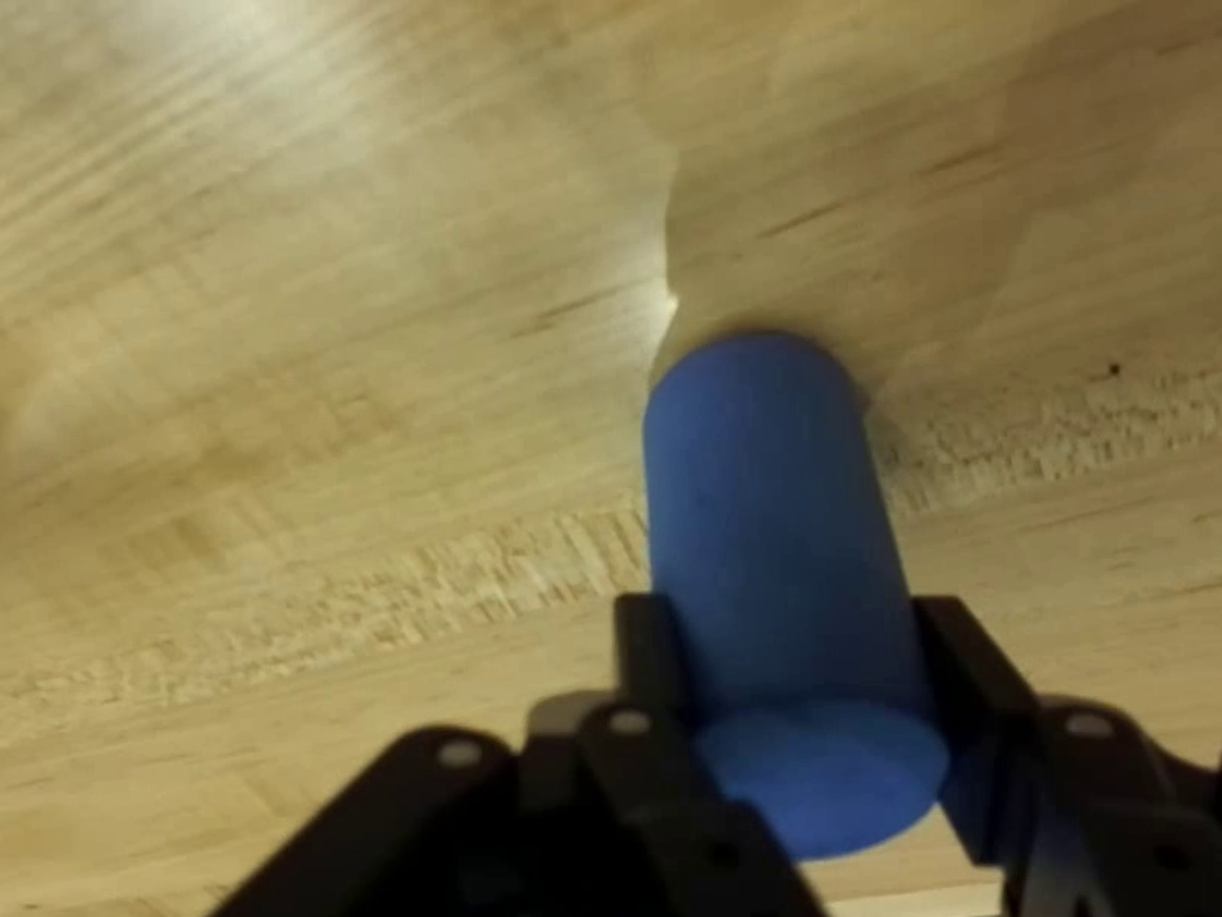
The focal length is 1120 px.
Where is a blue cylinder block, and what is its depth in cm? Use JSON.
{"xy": [780, 519], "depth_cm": 15.7}
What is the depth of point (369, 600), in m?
0.250
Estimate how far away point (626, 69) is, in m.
0.162
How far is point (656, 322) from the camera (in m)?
0.190
